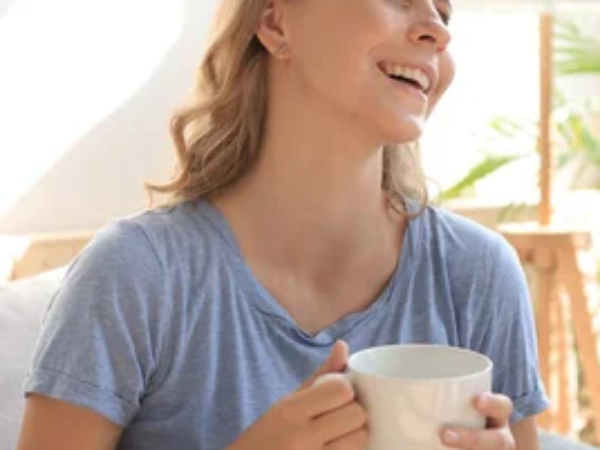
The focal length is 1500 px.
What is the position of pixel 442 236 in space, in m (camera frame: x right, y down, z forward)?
(0.14, 0.01, 1.52)

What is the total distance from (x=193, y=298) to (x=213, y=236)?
8 centimetres

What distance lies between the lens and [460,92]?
347cm

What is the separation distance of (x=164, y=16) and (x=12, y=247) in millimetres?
571

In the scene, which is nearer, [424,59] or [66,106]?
[424,59]

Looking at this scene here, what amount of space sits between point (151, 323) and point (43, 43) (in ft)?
4.67

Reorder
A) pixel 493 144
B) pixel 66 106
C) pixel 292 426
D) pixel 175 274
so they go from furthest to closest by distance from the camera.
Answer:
pixel 493 144
pixel 66 106
pixel 175 274
pixel 292 426

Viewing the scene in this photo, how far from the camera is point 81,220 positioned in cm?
274

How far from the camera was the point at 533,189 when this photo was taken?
11.9 ft

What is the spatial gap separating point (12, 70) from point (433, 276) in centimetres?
132

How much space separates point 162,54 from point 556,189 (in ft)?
4.18

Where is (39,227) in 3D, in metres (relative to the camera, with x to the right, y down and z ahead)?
(-0.46, 0.00, 2.67)

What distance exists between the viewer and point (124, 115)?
2.80 meters

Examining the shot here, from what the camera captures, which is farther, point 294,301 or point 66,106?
point 66,106

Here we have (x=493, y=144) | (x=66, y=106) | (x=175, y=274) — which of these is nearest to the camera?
(x=175, y=274)

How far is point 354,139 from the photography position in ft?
4.70

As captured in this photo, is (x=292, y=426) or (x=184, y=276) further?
(x=184, y=276)

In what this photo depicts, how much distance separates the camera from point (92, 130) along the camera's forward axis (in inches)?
108

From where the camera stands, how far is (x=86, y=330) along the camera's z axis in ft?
4.19

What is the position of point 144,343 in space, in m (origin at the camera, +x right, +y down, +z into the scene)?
(-0.14, 0.10, 1.31)

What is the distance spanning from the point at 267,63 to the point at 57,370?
0.43 m

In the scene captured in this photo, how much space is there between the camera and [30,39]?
103 inches

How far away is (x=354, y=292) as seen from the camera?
4.75 ft
